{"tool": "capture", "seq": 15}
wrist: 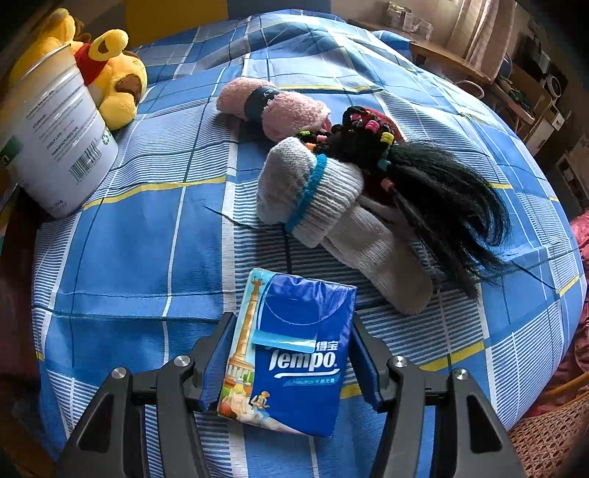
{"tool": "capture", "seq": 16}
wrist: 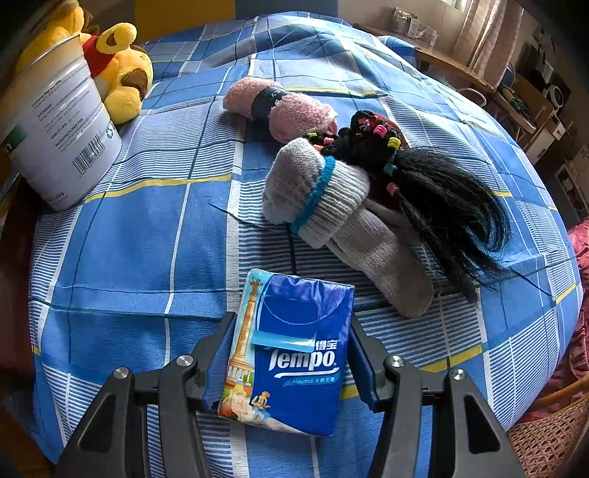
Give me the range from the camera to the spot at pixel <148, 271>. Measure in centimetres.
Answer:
12.9cm
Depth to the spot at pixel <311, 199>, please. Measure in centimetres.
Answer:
11.0cm
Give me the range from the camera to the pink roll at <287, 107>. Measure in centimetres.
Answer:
15.7cm
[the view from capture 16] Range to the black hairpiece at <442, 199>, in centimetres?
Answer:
10.1cm
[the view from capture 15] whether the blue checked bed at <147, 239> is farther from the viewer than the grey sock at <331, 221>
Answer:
Yep
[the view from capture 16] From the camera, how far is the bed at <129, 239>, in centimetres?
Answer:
13.8cm
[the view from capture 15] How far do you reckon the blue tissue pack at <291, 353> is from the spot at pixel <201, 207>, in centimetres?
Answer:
11.9cm
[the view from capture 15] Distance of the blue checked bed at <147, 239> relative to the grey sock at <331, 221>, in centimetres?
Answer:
12.8cm
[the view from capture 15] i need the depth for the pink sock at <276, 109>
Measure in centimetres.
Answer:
15.6cm
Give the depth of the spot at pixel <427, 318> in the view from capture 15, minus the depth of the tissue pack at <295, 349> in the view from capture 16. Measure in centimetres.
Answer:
3.0cm
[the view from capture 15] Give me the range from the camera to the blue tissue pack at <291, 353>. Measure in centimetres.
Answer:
8.9cm
